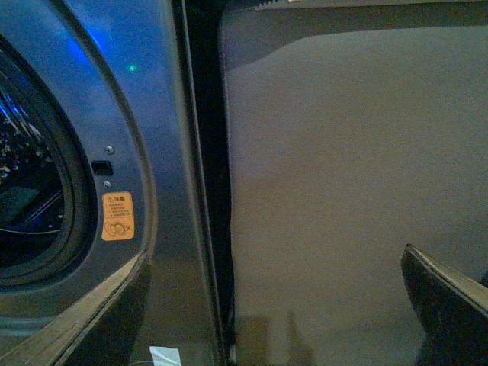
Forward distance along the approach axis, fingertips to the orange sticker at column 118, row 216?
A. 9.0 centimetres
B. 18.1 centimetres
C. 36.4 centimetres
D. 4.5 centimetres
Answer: B
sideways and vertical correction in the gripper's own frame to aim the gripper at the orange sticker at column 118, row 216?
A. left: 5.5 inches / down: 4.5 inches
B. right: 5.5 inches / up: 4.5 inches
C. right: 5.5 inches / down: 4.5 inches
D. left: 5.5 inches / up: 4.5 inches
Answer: A
